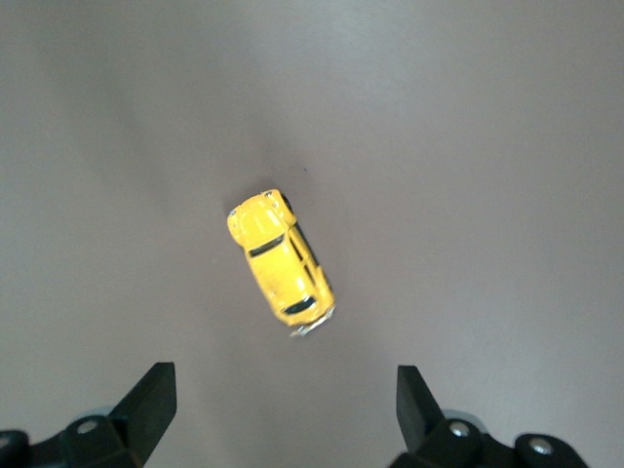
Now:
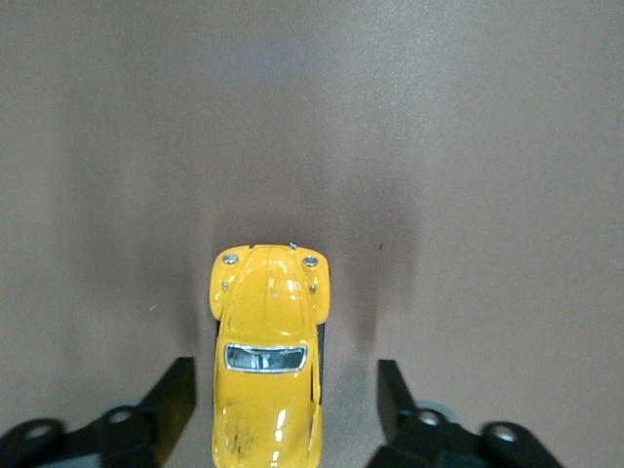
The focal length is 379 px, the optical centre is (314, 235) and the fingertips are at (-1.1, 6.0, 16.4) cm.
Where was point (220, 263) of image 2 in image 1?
[229, 217]
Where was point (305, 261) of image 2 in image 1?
[266, 195]
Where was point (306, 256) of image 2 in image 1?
[265, 193]
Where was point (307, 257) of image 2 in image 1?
[266, 193]
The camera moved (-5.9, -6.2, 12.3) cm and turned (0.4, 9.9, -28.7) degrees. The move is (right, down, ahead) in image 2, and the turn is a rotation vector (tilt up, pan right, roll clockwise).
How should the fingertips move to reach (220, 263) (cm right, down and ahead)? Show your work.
Same point in image 1: (229, 217)
Lens distortion: small
With the camera's turn undone = (229, 217) rotated by (-0.4, -9.9, 28.7) degrees = (180, 161)
Shift in y = 161 − 263 = -102 px
Pixels from centre = 161 − 235 = -74 px
Depth = (focal length × move down − pixels from centre × move ahead) ÷ shift = (379 × (-6.2) − (-74) × 12.3) ÷ (-102) = (-2349.8 − (-910.2)) ÷ (-102) = -1439.6 ÷ (-102) = 14.1 cm
Right of the camera = (x − centre x) × depth ÷ focal length = (220 − 314) × 14.1 ÷ 379 = -3.5 cm
Down from the camera = (y − centre y) × depth ÷ focal length = (263 − 235) × 14.1 ÷ 379 = 1.0 cm
From the fingertips = (right, down, depth) − fingertips = (-3.5, 1.0, 14.1) − (-1.1, 6.0, 16.4) = (-2.4, -5.0, -2.3) cm
Between the fingers? no
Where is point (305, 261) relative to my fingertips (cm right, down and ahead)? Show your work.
Same point in image 1: (266, 195)
Lens distortion: small
With the camera's turn undone = (266, 195) rotated by (-0.4, -9.9, 28.7) degrees = (226, 161)
Shift in y = 161 − 261 = -100 px
Pixels from centre = 161 − 235 = -74 px
Depth = (focal length × move down − pixels from centre × move ahead) ÷ shift = (379 × (-6.2) − (-74) × 12.3) ÷ (-100) = (-2349.8 − (-910.2)) ÷ (-100) = -1439.6 ÷ (-100) = 14.4 cm
Right of the camera = (x − centre x) × depth ÷ focal length = (305 − 314) × 14.4 ÷ 379 = -0.3 cm
Down from the camera = (y − centre y) × depth ÷ focal length = (261 − 235) × 14.4 ÷ 379 = 1.0 cm
From the fingertips = (right, down, depth) − fingertips = (-0.3, 1.0, 14.4) − (-1.1, 6.0, 16.4) = (0.8, -5.0, -2.0) cm
Between the fingers? no
